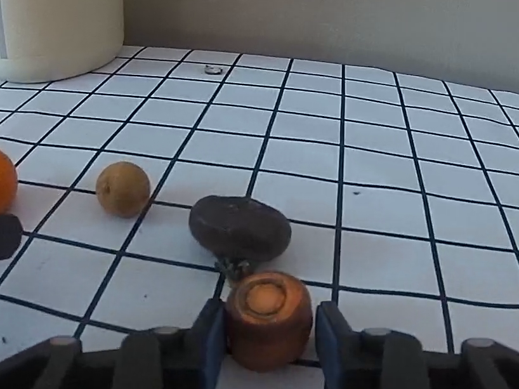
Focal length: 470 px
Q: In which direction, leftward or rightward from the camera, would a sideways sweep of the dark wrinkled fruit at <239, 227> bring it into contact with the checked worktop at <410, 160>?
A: Rightward.
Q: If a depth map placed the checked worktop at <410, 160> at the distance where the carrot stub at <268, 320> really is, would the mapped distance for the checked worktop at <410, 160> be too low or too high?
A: Too low.
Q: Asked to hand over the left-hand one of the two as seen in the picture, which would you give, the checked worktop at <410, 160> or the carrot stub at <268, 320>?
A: The carrot stub.
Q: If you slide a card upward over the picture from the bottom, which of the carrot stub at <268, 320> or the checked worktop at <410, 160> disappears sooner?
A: The carrot stub.
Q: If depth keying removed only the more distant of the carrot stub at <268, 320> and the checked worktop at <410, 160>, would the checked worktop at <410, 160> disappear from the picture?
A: Yes.
